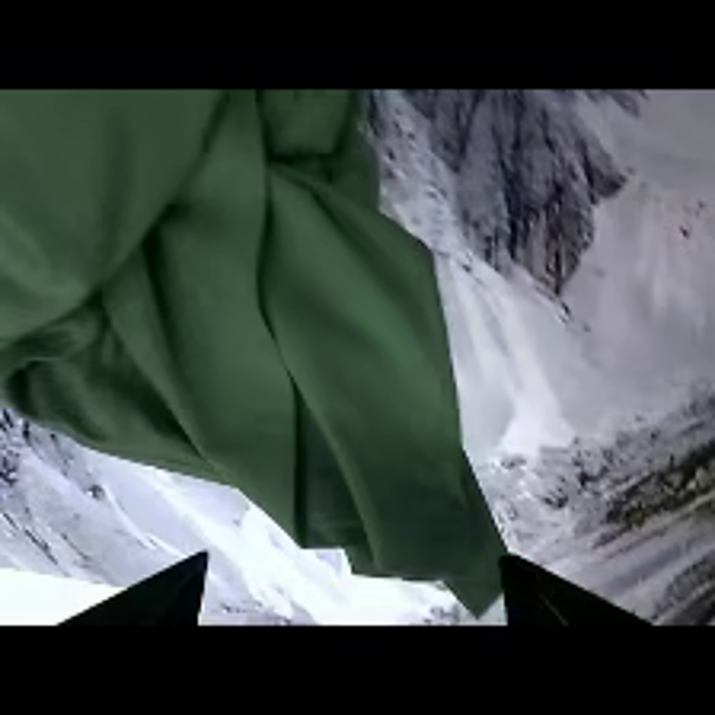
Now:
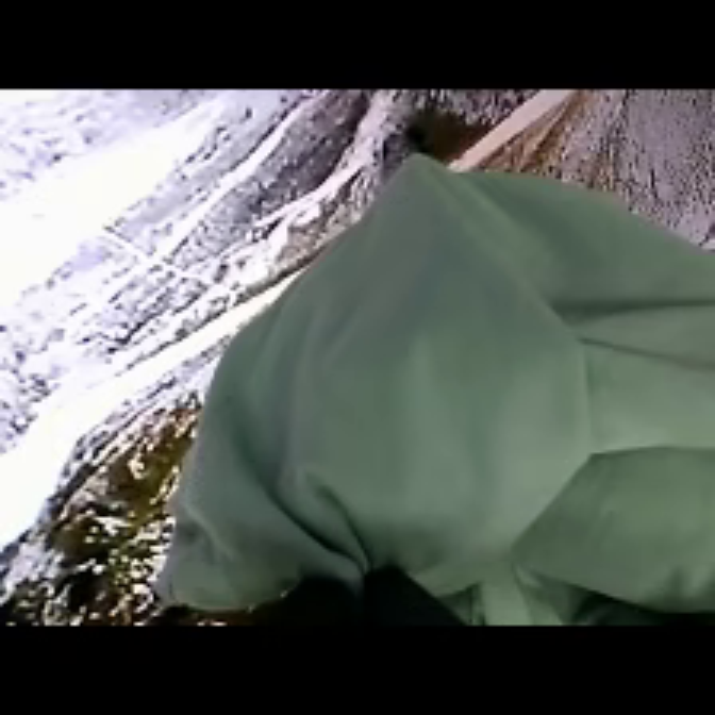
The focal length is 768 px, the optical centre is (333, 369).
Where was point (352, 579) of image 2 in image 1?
on the gripper
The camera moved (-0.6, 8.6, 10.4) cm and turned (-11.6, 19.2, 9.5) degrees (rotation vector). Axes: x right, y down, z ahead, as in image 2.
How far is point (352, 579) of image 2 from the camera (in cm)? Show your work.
Match in image 1: it moves with the camera, so can't triangulate
Estimated depth ≈ 12.0 cm
